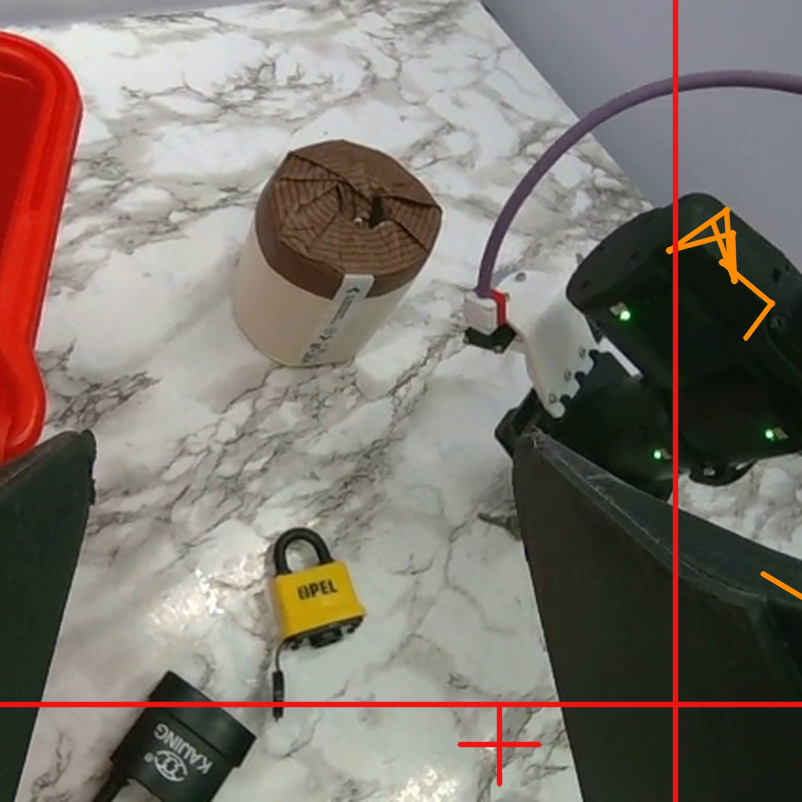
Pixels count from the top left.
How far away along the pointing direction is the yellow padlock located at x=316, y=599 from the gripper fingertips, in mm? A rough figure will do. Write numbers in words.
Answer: seventy-nine millimetres
